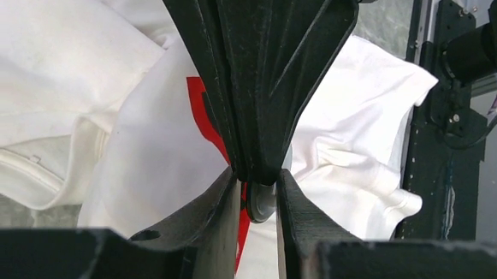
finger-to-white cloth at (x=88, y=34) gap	7.6 inches.
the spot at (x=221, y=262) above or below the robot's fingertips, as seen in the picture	Below.
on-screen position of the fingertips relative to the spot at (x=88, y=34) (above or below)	Below.
